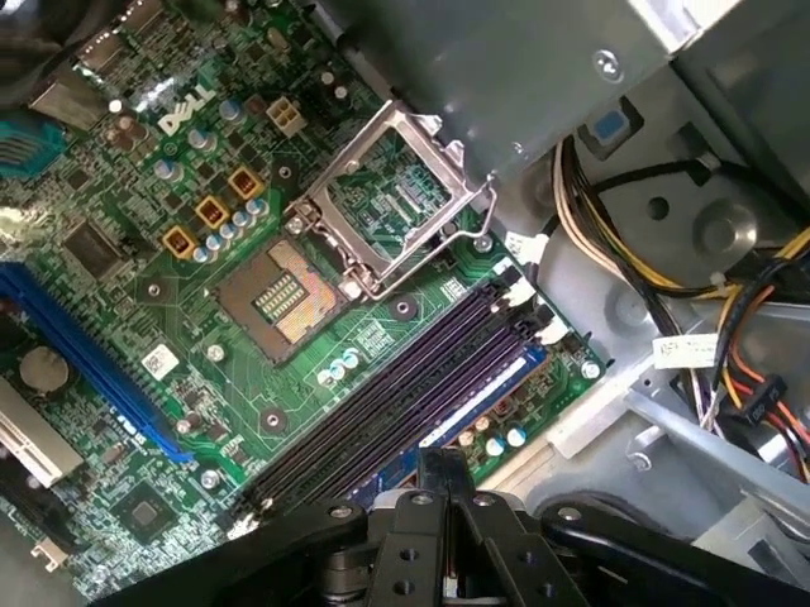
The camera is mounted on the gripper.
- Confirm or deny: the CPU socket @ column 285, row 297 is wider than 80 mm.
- no
